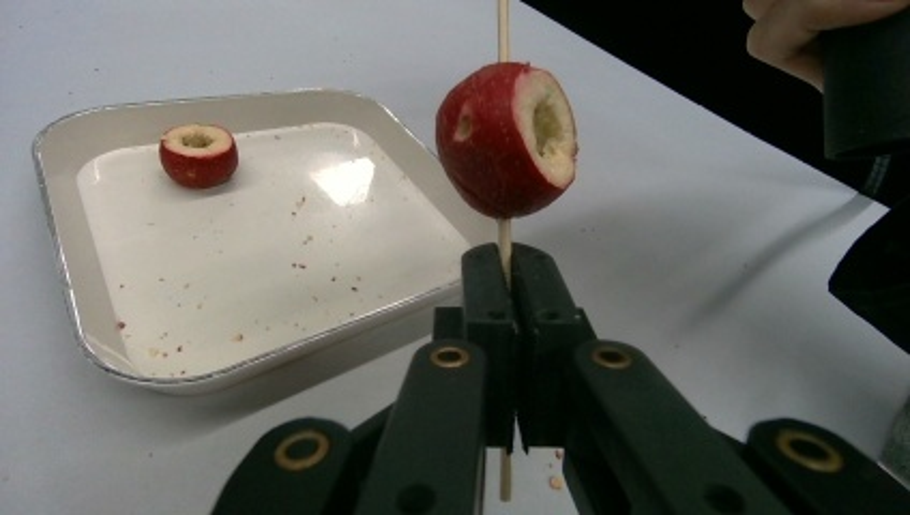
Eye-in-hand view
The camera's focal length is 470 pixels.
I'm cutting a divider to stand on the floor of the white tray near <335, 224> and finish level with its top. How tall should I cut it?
About 1.5 cm.

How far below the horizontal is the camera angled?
About 42°.

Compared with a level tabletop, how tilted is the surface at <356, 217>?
About 1°.

